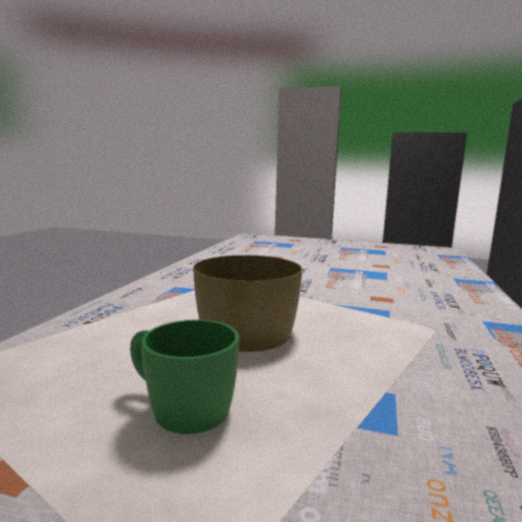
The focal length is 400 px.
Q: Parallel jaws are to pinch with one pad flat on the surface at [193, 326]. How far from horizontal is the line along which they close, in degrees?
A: 1 deg.
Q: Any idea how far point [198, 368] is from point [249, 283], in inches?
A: 5in.
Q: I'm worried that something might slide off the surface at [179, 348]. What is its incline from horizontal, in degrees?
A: 86 deg.
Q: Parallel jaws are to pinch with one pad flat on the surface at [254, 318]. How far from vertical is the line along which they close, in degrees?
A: 83 deg.
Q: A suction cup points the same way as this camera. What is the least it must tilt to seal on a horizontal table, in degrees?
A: 77 deg.
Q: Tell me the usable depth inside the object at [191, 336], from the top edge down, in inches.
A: 2in.
